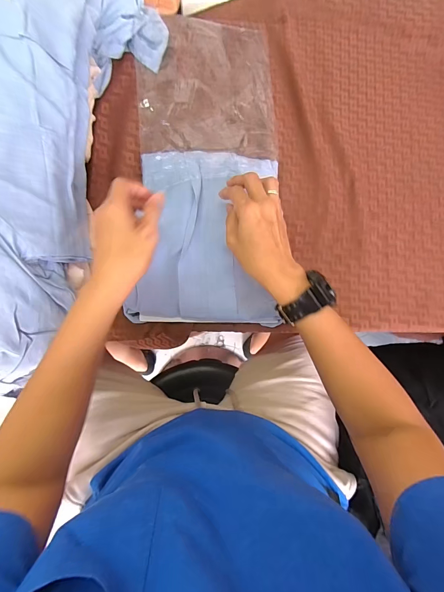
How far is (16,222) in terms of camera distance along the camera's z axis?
0.34 m

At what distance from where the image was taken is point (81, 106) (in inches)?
15.39

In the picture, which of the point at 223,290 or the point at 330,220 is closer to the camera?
the point at 223,290

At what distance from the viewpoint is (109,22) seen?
1.519 ft

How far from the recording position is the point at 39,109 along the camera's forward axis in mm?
347

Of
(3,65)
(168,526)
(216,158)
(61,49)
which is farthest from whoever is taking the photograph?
(216,158)

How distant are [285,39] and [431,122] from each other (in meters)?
0.29

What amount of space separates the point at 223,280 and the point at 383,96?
17.44 inches

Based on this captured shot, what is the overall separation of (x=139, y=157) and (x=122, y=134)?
0.05m

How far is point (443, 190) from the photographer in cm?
51.3

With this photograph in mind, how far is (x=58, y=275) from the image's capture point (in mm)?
382

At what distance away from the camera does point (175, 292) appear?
1.417 ft

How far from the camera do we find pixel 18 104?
0.33m

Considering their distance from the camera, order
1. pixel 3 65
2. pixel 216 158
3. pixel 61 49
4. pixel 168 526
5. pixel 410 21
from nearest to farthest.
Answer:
1. pixel 168 526
2. pixel 3 65
3. pixel 61 49
4. pixel 216 158
5. pixel 410 21

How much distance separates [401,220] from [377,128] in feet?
0.55

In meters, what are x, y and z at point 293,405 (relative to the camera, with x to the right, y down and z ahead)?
(0.118, 0.180, 0.504)

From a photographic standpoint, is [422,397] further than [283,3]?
No

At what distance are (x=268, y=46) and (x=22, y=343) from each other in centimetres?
60.8

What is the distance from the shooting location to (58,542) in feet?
0.73

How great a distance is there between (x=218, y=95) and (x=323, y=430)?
23.01 inches

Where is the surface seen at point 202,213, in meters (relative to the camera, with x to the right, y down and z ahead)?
(-0.028, -0.119, 0.439)

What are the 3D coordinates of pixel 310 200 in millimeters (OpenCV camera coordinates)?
(142, -155, 494)
